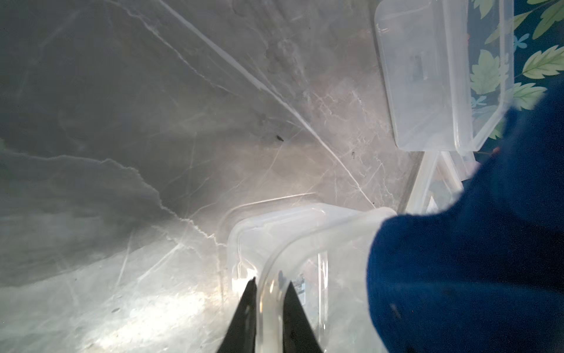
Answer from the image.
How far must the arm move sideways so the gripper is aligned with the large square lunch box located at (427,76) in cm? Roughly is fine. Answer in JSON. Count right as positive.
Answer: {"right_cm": 15}
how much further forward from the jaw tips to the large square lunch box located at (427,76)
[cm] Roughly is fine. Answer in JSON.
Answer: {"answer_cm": 15}
